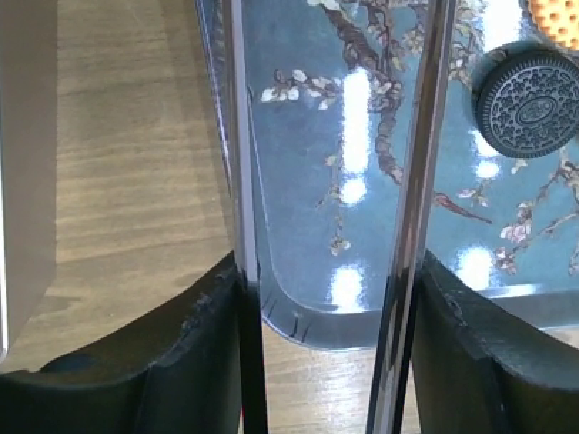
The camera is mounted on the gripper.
i need the depth for point [170, 273]
(Unit: centimeters) Format: JSON

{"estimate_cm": 28.3}

how far apart point [234, 290] and point [13, 426]
(Unit: centimeters) Format: JSON

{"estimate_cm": 7.4}

How far into the scene is point [295, 146], counting from the camera (centimeters)? Format: JSON

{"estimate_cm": 24.3}

What depth does the camera see point [501, 170] at (centimeters)? Format: JSON

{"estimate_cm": 24.7}

Give me the depth of point [234, 290]. (Unit: centimeters) Format: JSON

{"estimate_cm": 12.0}

Depth to point [566, 397], please. (Unit: centimeters) Format: JSON

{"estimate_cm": 4.3}

